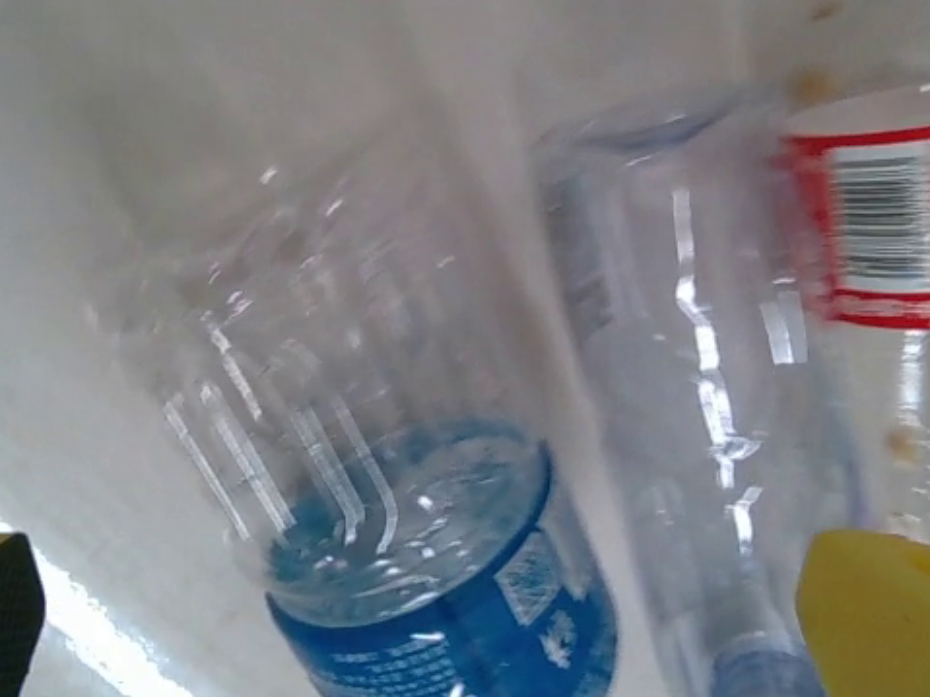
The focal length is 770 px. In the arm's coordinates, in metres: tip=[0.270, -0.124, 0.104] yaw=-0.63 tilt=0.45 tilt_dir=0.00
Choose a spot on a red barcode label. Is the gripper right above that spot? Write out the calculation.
Red barcode label: at (917, 208)
Going straight down, the gripper lands at: (274, 371)
Error right in the picture ≈ 0.129 m
Error up in the picture ≈ 0.036 m
Picture right, in the arm's axes = (cos(yaw), sin(yaw)) = (cos(-0.63), sin(-0.63)) = (0.808, -0.589)
Picture up, in the arm's axes = (-sin(yaw), cos(yaw)) = (0.589, 0.808)
Move = error right · picture right + error up · picture up = 0.129 · (0.808, -0.589) + 0.036 · (0.589, 0.808) = (0.125, -0.047) m
Target = tip + move = (0.270, -0.124) + (0.125, -0.047) = (0.395, -0.171) m
Distance to move = √(0.125² + (-0.047)²) = 0.134 m
Lined up (within 0.02 m)? 0.134 ≥ 0.02, so no
